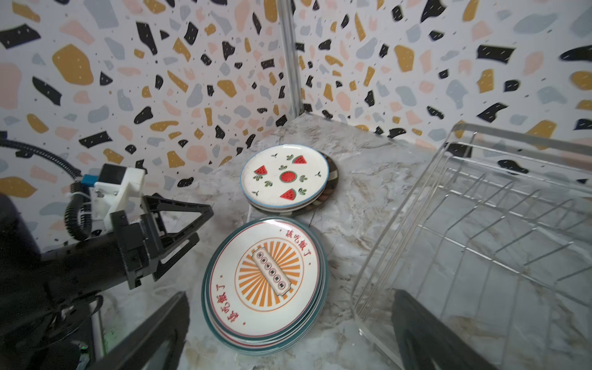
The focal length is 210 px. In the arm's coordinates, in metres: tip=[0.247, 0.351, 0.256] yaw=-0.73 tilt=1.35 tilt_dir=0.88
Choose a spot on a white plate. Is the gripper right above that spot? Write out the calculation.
White plate: pixel (284, 176)
Spot straight below the gripper: below the picture
Offset right in the picture ≈ -0.052 m
Offset up in the picture ≈ 0.345 m
Picture right, in the arm's axes = (cos(yaw), sin(yaw)) = (cos(-0.73), sin(-0.73)) = (0.745, -0.667)
Picture up, in the arm's axes = (-sin(yaw), cos(yaw)) = (0.667, 0.745)
Move = offset right × picture right + offset up × picture up = -0.052 × (0.745, -0.667) + 0.345 × (0.667, 0.745) = (0.191, 0.292) m
Target = tip + move = (0.247, 0.351) + (0.191, 0.292) = (0.438, 0.643) m
Length of the move = √(0.191² + 0.292²) = 0.349 m
Lined up (within 0.02 m)? 0.349 ≥ 0.02, so no
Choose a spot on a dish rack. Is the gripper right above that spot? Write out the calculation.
Dish rack: pixel (484, 244)
Spot straight below the gripper: below the picture
Offset right in the picture ≈ 0.278 m
Offset up in the picture ≈ 0.165 m
Picture right, in the arm's axes = (cos(yaw), sin(yaw)) = (cos(-0.73), sin(-0.73)) = (0.745, -0.667)
Picture up, in the arm's axes = (-sin(yaw), cos(yaw)) = (0.667, 0.745)
Move = offset right × picture right + offset up × picture up = 0.278 × (0.745, -0.667) + 0.165 × (0.667, 0.745) = (0.317, -0.063) m
Target = tip + move = (0.247, 0.351) + (0.317, -0.063) = (0.564, 0.288) m
Length of the move = √(0.317² + (-0.063)²) = 0.323 m
Lined up (within 0.02 m)? 0.323 ≥ 0.02, so no
